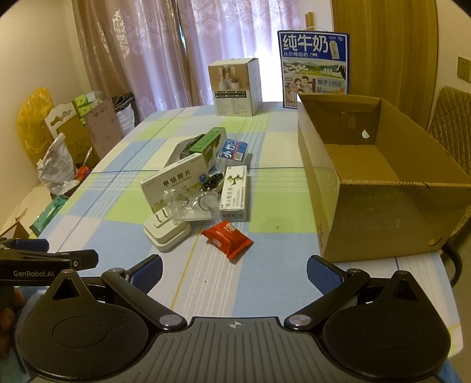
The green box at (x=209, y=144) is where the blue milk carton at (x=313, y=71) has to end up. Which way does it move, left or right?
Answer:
Left
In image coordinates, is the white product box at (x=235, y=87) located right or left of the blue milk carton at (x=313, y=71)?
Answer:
Left
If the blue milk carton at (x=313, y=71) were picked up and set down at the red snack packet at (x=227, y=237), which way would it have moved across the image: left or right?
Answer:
Left
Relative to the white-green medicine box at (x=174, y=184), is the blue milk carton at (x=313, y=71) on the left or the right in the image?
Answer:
Right
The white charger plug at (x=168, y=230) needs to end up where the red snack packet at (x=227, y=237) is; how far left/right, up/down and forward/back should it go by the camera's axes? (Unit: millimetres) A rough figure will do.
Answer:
87 mm to the right / 6 mm down / 20 mm back
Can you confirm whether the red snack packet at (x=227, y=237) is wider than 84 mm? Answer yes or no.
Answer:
No
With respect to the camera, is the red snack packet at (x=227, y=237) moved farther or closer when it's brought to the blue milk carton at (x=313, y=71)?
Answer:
Farther
